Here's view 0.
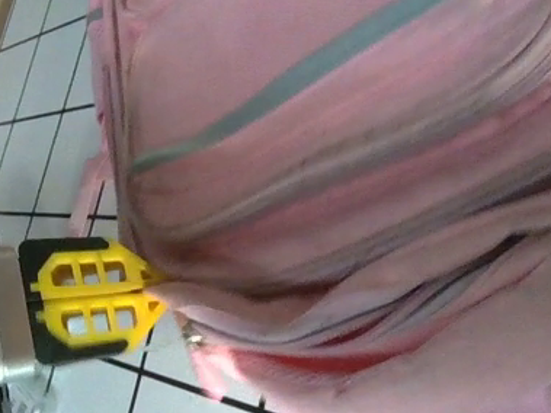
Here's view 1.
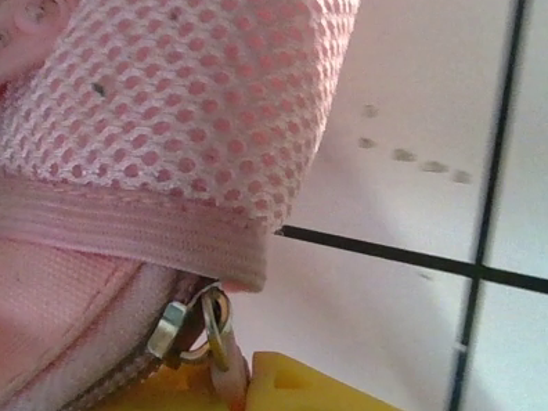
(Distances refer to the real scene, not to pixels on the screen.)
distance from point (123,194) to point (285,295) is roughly 11 centimetres
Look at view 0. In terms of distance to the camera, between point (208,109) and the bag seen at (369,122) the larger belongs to point (208,109).
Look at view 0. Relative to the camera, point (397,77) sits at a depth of 22 centimetres.
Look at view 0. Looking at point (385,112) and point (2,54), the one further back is point (2,54).
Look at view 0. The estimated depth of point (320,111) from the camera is 24 centimetres.
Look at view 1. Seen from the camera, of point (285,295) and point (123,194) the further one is point (285,295).
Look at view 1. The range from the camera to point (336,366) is 17 centimetres.
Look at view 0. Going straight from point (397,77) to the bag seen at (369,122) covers 2 centimetres.
